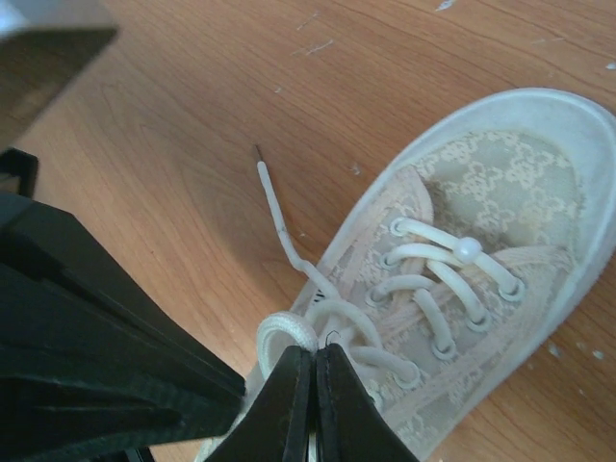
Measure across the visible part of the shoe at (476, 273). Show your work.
Actual size ~ 14.0 cm
Edges: (293, 265), (594, 279)
Size in the image = sqrt((594 - 293)**2 + (279 - 265)**2) = 301 px
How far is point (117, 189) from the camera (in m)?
0.30
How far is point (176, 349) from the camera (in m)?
0.11
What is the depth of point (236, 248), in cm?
24.1
